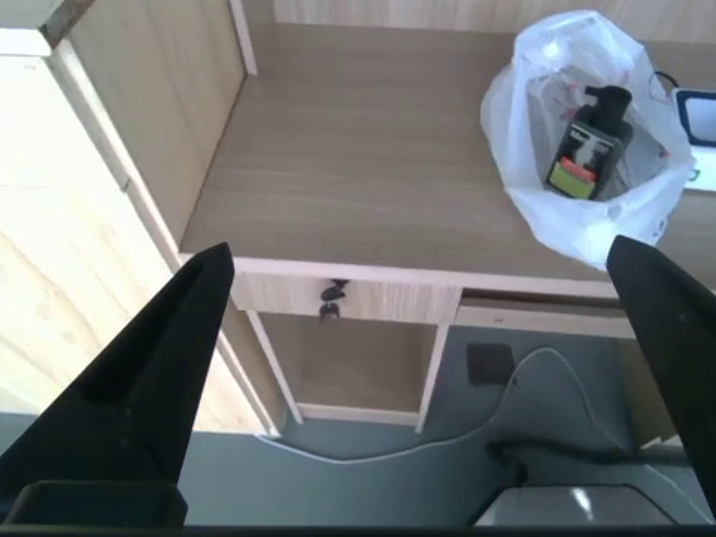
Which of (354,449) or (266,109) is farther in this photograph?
(354,449)

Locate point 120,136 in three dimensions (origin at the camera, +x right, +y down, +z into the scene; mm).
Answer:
(-193, -107, 412)

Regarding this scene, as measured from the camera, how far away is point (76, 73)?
0.363 metres

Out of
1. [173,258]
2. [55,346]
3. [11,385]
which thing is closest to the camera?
[173,258]

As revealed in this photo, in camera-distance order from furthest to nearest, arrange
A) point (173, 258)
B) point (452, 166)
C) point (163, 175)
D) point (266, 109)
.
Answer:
point (266, 109)
point (452, 166)
point (173, 258)
point (163, 175)

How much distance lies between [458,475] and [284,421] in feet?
1.289

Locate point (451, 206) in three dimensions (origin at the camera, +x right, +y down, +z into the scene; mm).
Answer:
(105, -69, 566)

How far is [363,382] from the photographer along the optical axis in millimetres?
1054

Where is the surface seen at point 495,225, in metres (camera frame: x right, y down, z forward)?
(0.151, -0.046, 0.548)

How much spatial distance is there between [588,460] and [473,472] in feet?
0.814

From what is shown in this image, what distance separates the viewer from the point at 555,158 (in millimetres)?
554

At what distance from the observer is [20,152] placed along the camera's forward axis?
0.412 meters

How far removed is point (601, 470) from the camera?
103.1cm

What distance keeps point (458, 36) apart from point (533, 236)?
393 mm

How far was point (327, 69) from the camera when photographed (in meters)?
0.720

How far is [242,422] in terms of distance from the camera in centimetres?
97.4

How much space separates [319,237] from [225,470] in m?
0.738

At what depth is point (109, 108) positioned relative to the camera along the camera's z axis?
0.395 m

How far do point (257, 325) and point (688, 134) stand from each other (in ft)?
1.939

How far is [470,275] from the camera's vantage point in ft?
1.682

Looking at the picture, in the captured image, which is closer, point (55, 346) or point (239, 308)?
point (239, 308)

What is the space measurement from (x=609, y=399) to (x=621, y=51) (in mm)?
807

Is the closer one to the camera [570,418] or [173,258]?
[173,258]
